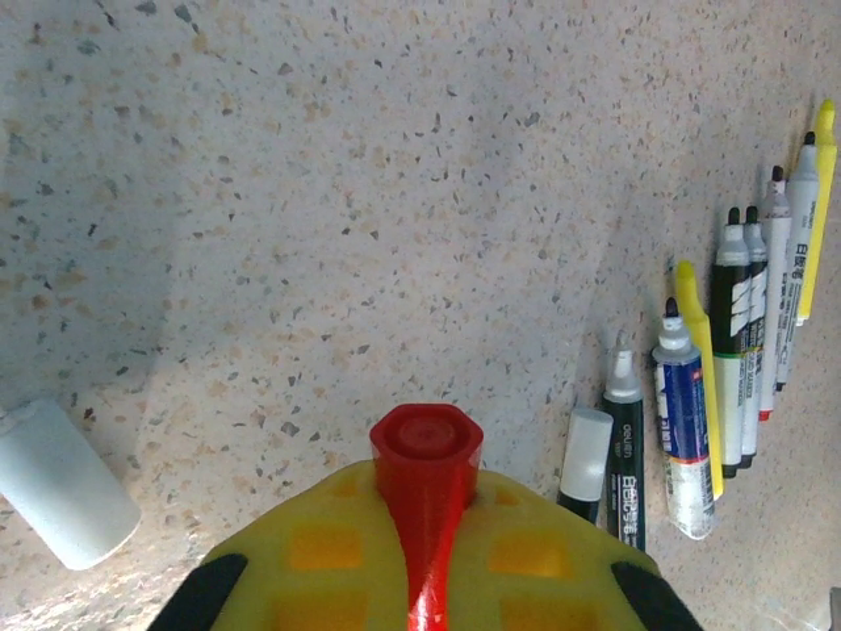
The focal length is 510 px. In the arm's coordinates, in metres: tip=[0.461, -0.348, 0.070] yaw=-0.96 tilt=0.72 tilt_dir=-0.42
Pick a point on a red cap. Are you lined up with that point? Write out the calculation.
Red cap: pixel (427, 443)
Spot straight below the gripper: (309, 425)
Offset right in the picture: about -0.007 m, after correcting for the viewing angle (in raw pixels, the point is right of the landing spot)
Offset up in the picture: about 0.016 m, after correcting for the viewing angle (in raw pixels, the point is below the landing spot)
Picture right, in the arm's axes = (cos(yaw), sin(yaw)) = (cos(-0.96), sin(-0.96)) = (0.574, -0.819)
Picture up, in the arm's axes = (-sin(yaw), cos(yaw)) = (0.819, 0.574)
Move = offset right * picture right + offset up * picture up = -0.007 * (0.574, -0.819) + 0.016 * (0.819, 0.574) = (0.009, 0.015) m
New position = tip + move = (0.461, -0.348) + (0.009, 0.015) = (0.470, -0.333) m
Length of the move = sqrt(0.009^2 + 0.015^2) = 0.017 m
Lined up (within 0.02 m)? 0.017 < 0.02, so yes
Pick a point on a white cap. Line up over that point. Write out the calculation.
White cap: pixel (588, 441)
Spot straight below the gripper: (309, 425)
Offset right in the picture: about 0.102 m
Offset up in the picture: about -0.023 m
Picture right, in the arm's axes = (cos(yaw), sin(yaw)) = (cos(-0.96), sin(-0.96)) = (0.574, -0.819)
Picture up, in the arm's axes = (-sin(yaw), cos(yaw)) = (0.819, 0.574)
Move = offset right * picture right + offset up * picture up = 0.102 * (0.574, -0.819) + (-0.023) * (0.819, 0.574) = (0.040, -0.097) m
New position = tip + move = (0.461, -0.348) + (0.040, -0.097) = (0.501, -0.445) m
Length of the move = sqrt(0.040^2 + (-0.097)^2) = 0.105 m
Lined up to begin with (within 0.02 m)? 0.105 >= 0.02, so no
